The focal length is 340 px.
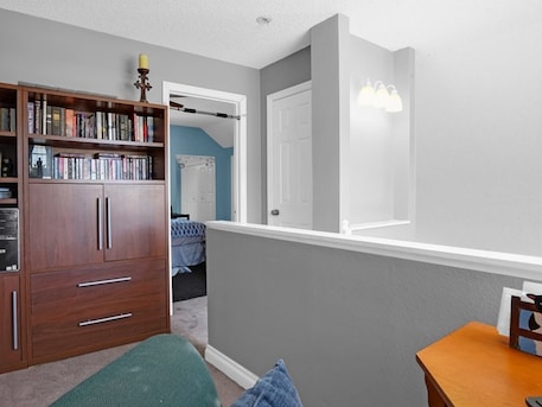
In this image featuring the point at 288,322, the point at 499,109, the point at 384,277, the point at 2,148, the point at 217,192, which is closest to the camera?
the point at 384,277

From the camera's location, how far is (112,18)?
258cm

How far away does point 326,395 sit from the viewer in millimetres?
1554

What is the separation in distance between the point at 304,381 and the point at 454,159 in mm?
2778

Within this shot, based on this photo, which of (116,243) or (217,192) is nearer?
(116,243)

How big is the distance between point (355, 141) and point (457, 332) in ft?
8.17

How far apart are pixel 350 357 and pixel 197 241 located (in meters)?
3.79

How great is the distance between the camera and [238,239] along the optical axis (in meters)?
2.05

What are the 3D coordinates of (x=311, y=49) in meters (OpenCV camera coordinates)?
(0.35, -1.40, 3.07)

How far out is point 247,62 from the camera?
3618 millimetres

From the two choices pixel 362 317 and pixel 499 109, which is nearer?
pixel 362 317

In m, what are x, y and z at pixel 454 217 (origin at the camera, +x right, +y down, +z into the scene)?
(1.81, 0.14, 3.50)

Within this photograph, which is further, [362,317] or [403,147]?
[403,147]

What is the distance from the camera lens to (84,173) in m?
2.54

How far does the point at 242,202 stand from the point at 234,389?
2.07 meters

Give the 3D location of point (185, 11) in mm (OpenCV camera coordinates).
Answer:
(-667, -1488, 2540)

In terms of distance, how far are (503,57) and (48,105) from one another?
3.92 m

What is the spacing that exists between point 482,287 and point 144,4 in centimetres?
270

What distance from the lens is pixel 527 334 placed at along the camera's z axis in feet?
2.67

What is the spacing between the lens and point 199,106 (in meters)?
5.97

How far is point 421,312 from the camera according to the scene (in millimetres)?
1218

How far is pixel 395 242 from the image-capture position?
4.40 ft

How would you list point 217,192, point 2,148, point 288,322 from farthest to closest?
1. point 217,192
2. point 2,148
3. point 288,322
